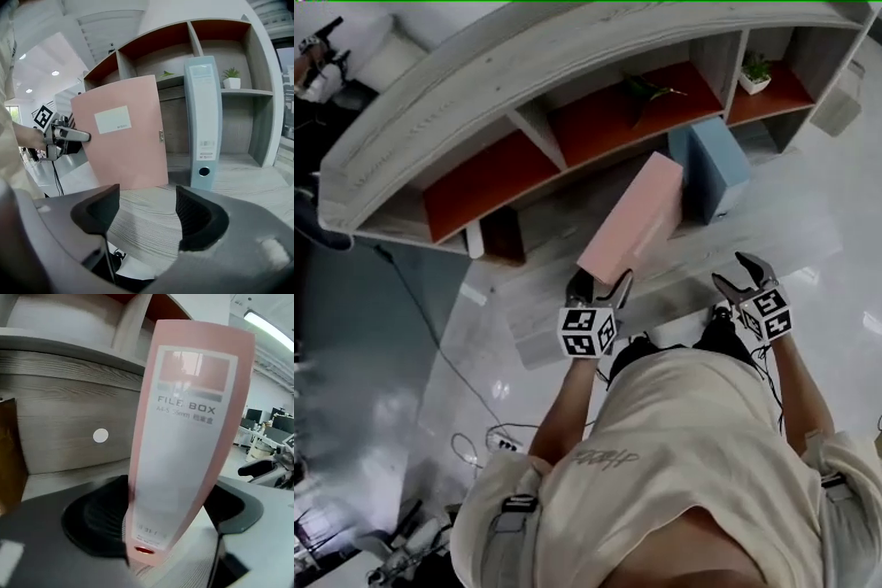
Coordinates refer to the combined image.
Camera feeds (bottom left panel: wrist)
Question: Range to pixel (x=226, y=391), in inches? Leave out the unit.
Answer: 2.0

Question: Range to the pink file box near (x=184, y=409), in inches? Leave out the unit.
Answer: 2.5

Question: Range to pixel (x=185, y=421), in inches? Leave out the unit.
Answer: 2.6

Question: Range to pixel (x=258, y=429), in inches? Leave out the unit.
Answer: 76.7

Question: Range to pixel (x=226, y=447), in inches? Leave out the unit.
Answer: 2.5

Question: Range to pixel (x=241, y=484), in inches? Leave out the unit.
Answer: 2.7

